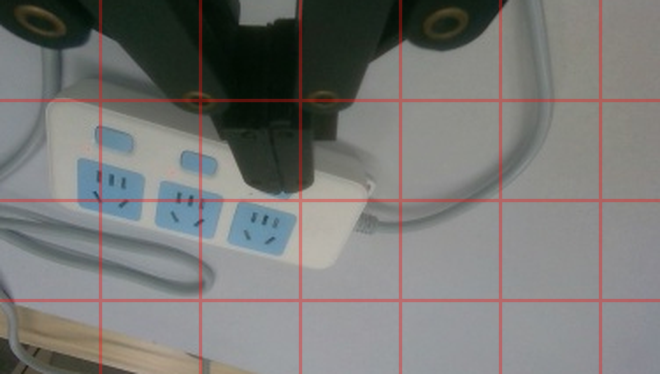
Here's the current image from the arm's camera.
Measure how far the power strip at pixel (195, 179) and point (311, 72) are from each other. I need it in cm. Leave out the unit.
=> 15.0
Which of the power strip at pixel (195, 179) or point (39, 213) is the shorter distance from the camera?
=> power strip at pixel (195, 179)
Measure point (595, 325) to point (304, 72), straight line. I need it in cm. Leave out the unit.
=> 37.5
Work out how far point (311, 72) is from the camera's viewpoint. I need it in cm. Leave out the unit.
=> 6.5
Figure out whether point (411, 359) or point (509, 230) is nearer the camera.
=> point (509, 230)
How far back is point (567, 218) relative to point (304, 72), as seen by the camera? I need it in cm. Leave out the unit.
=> 19.5
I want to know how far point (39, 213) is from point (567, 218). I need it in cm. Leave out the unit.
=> 35.3
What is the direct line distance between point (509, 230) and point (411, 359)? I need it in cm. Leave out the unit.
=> 15.9
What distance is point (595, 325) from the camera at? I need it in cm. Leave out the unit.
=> 32.8
